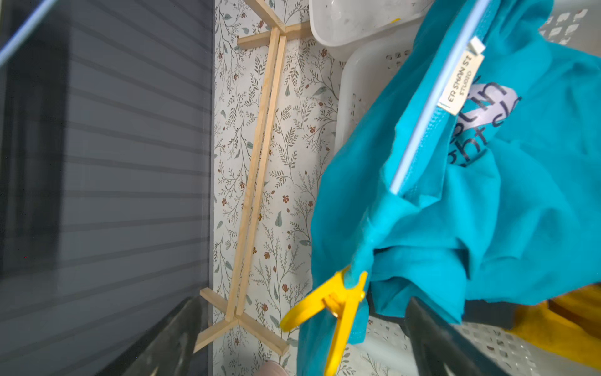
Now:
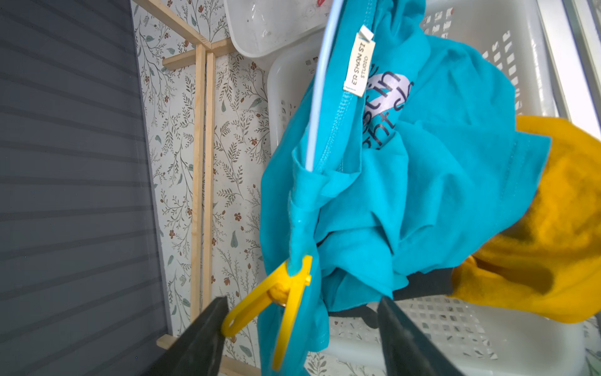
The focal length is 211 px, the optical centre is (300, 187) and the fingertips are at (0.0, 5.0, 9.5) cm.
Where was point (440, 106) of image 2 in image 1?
[549, 127]
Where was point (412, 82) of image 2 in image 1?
[520, 97]
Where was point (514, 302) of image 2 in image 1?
[592, 358]
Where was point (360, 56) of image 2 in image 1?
[463, 70]
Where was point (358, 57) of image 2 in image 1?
[460, 72]
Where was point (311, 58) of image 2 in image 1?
[393, 53]
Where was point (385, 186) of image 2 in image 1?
[473, 211]
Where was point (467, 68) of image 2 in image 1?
[595, 87]
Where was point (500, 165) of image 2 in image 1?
out of view
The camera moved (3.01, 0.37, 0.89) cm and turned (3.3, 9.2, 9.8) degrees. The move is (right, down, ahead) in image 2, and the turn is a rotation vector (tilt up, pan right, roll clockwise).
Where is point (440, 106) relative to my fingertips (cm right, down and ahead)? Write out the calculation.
In image 1: (549, 127)
Lens distortion: small
With the camera's turn undone = (549, 127) rotated by (-3.3, -9.2, -9.8) degrees = (467, 116)
Shift in x = 467 − 440 = 27 px
Pixels from centre = 467 − 300 = 167 px
Depth = (focal length × move right − pixels from centre × move ahead) / shift = (211 × 3.01 − 167 × 0.89) / 27 = (635.11 − 148.63) / 27 = 486.48 / 27 = 18.0 cm
Right of the camera ≈ 12.0 cm
Down from the camera ≈ -6.5 cm
From the fingertips = (right, down, depth) − fingertips = (12.0, -6.5, 18.0) − (0.0, 5.0, 9.5) = (12.0, -11.5, 8.5) cm
Would the fingertips close on that exact spot? no
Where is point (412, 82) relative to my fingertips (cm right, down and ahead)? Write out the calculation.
In image 1: (520, 97)
Lens distortion: small
With the camera's turn undone = (520, 97) rotated by (-3.3, -9.2, -9.8) degrees = (441, 93)
Shift in x = 441 − 412 = 29 px
Pixels from centre = 441 − 300 = 141 px
Depth = (focal length × move right − pixels from centre × move ahead) / shift = (211 × 3.01 − 141 × 0.89) / 29 = (635.11 − 125.49) / 29 = 509.62 / 29 = 17.6 cm
Right of the camera ≈ 9.4 cm
Down from the camera ≈ -8.2 cm
From the fingertips = (right, down, depth) − fingertips = (9.4, -8.2, 17.6) − (0.0, 5.0, 9.5) = (9.4, -13.2, 8.1) cm
Would the fingertips close on that exact spot? no
